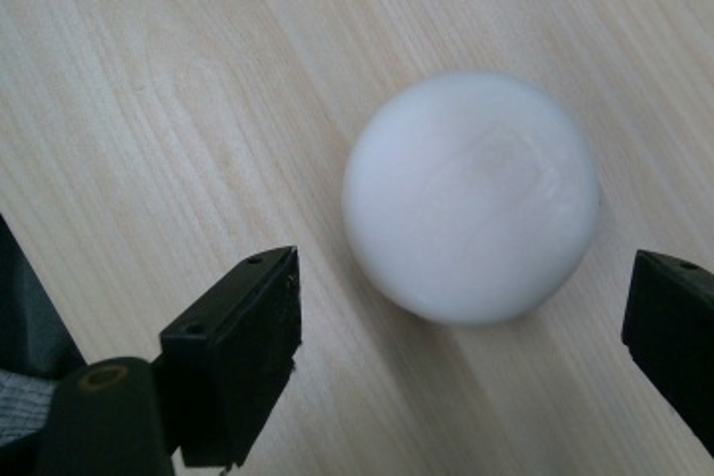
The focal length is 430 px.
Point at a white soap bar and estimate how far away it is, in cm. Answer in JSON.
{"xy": [473, 195], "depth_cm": 10.4}
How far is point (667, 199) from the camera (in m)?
0.142
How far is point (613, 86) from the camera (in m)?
0.141
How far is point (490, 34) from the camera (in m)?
0.140
